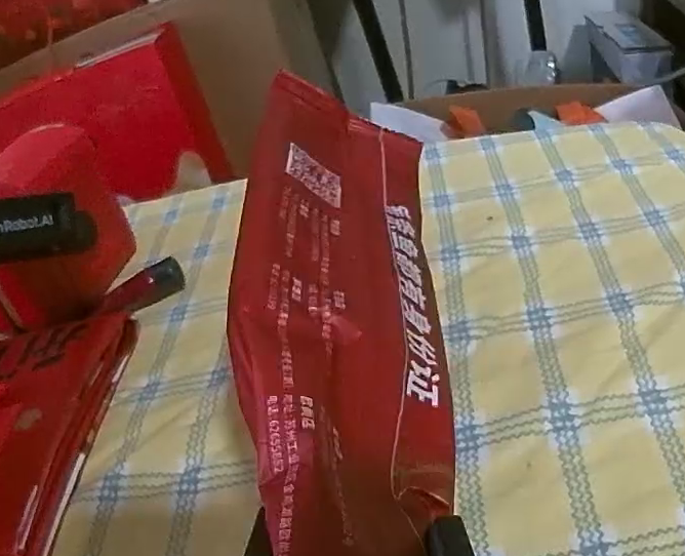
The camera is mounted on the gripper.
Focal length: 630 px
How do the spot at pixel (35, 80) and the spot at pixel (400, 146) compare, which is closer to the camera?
the spot at pixel (400, 146)
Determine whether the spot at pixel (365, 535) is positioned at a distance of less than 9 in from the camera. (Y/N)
Y
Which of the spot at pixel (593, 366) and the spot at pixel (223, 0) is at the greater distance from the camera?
the spot at pixel (223, 0)
